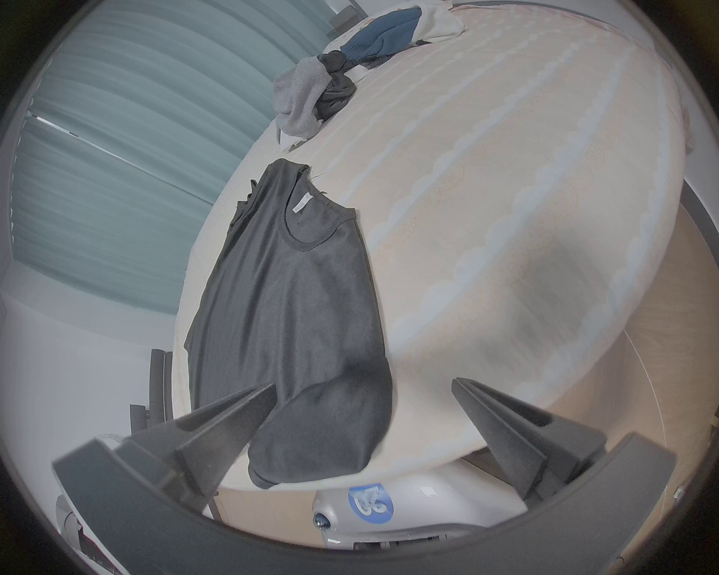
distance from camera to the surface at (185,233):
1298mm.
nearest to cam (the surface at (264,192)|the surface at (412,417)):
The surface at (412,417).
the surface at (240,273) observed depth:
308mm.
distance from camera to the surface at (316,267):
188mm.
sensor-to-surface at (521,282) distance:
88mm.
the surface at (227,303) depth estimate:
311mm.
